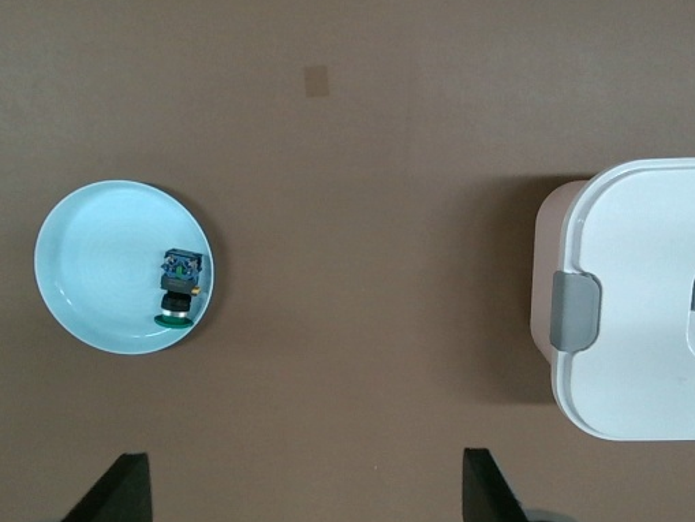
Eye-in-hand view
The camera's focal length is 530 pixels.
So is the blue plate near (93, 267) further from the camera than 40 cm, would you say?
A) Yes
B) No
A)
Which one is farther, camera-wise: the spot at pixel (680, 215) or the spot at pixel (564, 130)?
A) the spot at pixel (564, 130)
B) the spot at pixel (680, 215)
A)
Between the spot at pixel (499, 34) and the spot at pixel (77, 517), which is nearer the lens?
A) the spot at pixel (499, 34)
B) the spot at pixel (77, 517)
B)
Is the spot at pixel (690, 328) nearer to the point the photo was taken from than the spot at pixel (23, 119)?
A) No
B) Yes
B)
